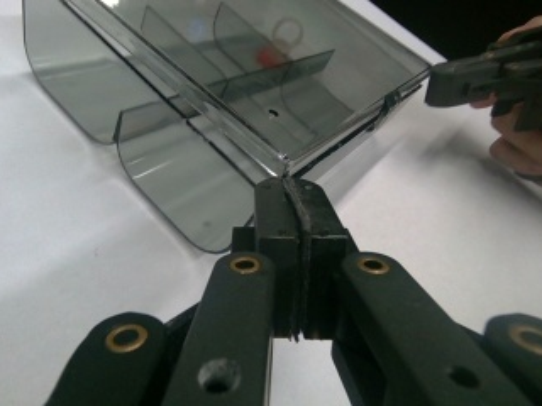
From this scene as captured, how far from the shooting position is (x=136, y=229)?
0.131m

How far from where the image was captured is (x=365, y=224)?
19.8 centimetres

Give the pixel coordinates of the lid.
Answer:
[270, 58]

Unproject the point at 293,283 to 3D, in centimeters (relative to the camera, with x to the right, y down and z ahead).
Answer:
(0.4, 1.4, 6.4)

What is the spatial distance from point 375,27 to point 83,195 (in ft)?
0.685

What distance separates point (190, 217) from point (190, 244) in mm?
12

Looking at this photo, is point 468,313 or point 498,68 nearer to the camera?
point 468,313

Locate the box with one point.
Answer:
[227,93]

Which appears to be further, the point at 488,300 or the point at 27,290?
the point at 488,300

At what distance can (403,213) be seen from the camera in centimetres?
22.1

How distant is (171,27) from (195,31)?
2.0 centimetres

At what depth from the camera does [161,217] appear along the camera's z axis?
140mm

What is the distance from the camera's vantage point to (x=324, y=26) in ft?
0.825

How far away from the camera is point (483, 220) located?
264 millimetres

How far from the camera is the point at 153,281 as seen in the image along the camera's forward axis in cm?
12.2

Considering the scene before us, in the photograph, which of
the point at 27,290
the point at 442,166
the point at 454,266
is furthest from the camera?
the point at 442,166

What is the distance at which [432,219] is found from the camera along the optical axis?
0.233 metres

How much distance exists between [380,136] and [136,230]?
0.198 metres

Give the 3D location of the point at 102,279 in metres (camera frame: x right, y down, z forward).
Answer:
(-0.054, 0.025, 0.115)
